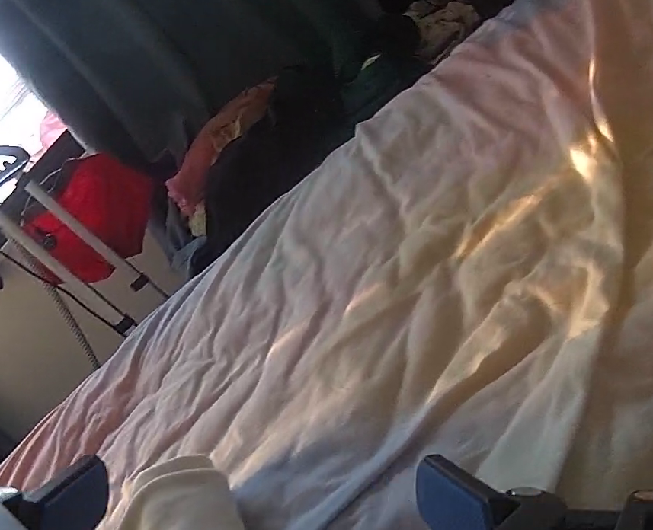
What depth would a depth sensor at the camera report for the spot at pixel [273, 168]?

1.143 m

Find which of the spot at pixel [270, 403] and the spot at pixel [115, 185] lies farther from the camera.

The spot at pixel [115, 185]

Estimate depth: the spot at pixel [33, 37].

1.396 m

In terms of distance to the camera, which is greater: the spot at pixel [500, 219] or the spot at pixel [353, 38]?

The spot at pixel [353, 38]

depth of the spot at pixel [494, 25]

0.650 m

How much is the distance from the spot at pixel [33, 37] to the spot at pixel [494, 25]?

1.332 m

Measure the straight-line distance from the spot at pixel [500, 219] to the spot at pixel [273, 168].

0.781 m

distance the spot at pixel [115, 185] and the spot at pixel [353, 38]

0.677 m

